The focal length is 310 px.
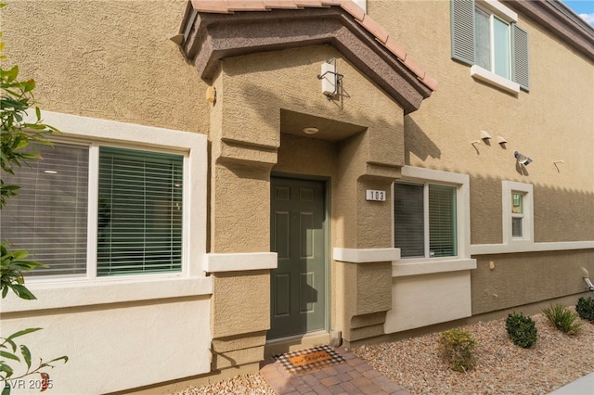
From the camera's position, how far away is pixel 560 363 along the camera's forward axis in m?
4.84

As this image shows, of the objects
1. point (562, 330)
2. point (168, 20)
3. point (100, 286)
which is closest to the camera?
point (100, 286)

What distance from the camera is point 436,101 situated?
6117mm

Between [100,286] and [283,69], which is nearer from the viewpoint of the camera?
[100,286]

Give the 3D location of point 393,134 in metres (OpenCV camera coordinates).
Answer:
(1.51, -0.98, 4.90)

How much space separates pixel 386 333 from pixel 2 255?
5034 mm

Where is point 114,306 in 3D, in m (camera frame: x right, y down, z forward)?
(-1.98, 1.19, 3.39)

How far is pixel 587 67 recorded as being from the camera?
31.1 ft

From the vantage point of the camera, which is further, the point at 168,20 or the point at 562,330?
the point at 562,330

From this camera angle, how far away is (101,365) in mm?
3312

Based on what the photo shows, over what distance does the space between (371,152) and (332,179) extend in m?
0.85

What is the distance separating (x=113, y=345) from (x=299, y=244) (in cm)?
279

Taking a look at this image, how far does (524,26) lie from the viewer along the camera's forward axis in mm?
7836

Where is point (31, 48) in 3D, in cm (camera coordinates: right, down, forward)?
(-275, -154, 323)

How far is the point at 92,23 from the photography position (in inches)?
139

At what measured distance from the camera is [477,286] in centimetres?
639

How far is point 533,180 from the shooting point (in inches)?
301

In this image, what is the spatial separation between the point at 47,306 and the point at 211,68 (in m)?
3.14

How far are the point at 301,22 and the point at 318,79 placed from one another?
737 millimetres

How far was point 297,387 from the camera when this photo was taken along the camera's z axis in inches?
151

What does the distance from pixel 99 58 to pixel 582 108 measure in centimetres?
1212

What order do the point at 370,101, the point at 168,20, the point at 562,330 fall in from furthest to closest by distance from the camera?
the point at 562,330 → the point at 370,101 → the point at 168,20

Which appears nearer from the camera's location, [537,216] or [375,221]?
[375,221]
